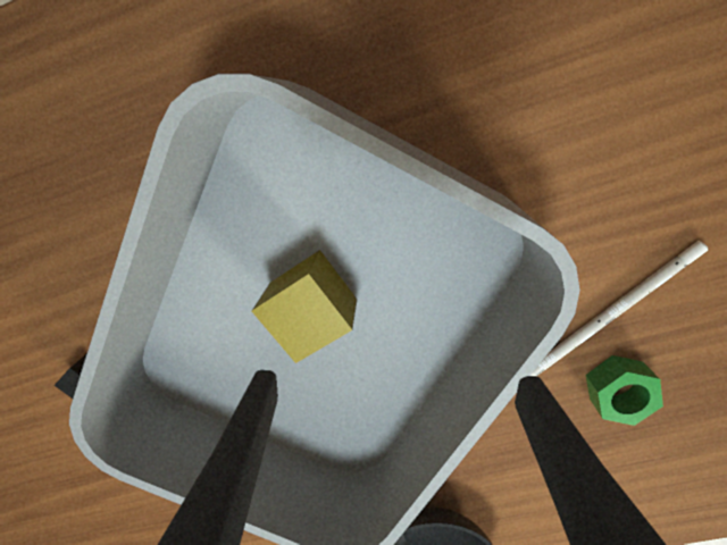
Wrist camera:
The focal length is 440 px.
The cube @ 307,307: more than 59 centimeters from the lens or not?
No.

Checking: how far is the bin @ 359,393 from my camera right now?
31.9 centimeters.

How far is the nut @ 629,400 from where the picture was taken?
30.2 centimeters.

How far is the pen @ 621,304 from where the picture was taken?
27.8 centimeters.

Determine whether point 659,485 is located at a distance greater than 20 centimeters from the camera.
Yes.

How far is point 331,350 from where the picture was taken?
30.7 centimeters.

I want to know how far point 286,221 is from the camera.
27.4 centimeters.

